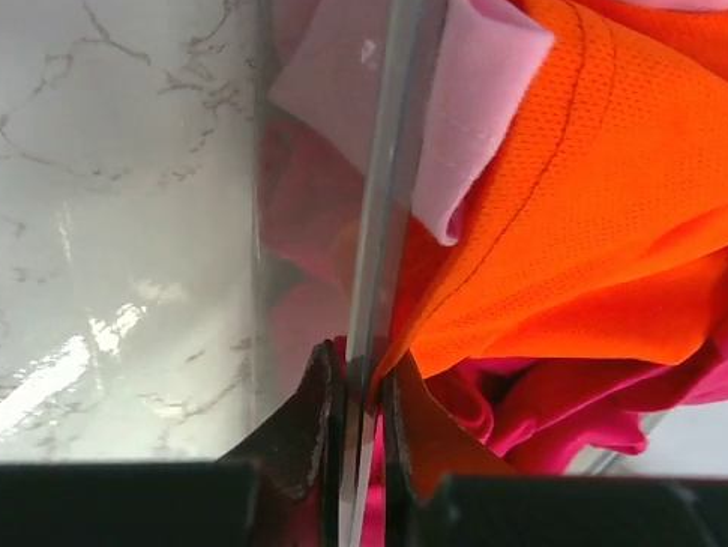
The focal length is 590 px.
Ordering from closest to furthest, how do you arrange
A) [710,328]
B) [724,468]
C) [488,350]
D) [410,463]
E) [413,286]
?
[410,463]
[413,286]
[488,350]
[710,328]
[724,468]

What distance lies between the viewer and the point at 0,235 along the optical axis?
0.470 feet

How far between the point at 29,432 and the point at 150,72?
0.11m

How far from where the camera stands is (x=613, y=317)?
7.73 inches

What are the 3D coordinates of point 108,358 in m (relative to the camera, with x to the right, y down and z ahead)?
(-0.079, 0.026, 0.182)

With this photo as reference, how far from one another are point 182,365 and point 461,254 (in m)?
0.12

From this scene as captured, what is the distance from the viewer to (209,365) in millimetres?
213

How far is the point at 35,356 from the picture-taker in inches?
6.49

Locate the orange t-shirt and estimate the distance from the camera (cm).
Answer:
(632, 193), 14.4 cm

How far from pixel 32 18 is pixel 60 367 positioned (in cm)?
9.6

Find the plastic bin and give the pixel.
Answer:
(395,148)

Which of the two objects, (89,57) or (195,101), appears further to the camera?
(195,101)

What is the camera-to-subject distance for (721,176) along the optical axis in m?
0.15

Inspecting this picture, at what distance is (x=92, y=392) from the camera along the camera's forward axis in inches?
7.24

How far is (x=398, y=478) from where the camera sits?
0.231 feet

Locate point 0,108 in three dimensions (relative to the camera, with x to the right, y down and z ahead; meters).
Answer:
(-0.081, -0.037, 0.131)

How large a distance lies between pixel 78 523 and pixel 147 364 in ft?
0.56

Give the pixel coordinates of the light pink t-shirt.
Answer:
[482,87]

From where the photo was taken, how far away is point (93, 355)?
0.584 ft

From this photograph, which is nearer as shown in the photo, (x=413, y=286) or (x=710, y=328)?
(x=413, y=286)
